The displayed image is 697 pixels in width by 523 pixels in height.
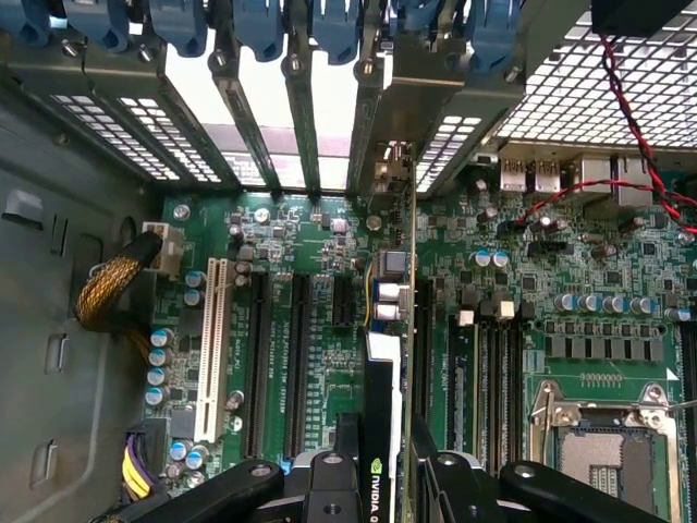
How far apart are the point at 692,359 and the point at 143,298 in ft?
0.929

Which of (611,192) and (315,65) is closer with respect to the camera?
(315,65)

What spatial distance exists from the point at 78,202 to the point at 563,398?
9.39 inches

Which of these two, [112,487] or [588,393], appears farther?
[588,393]

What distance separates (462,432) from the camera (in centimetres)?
21.3

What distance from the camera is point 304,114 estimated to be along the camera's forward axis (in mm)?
140

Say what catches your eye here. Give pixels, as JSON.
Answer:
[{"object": "gpu", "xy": [381, 436]}]

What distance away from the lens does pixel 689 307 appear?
0.226m

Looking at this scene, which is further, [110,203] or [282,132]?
[110,203]

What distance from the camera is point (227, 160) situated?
18.6 centimetres

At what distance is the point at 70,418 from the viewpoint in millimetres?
164

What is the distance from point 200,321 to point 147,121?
10.3cm

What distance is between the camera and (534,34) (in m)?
0.116

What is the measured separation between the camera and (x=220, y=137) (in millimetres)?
163

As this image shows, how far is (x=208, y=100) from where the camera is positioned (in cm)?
13.4

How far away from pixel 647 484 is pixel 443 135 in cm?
20.5

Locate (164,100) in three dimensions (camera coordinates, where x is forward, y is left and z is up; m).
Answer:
(0.130, 0.056, 0.051)

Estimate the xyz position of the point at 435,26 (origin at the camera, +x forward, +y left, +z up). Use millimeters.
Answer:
(114, -23, 64)
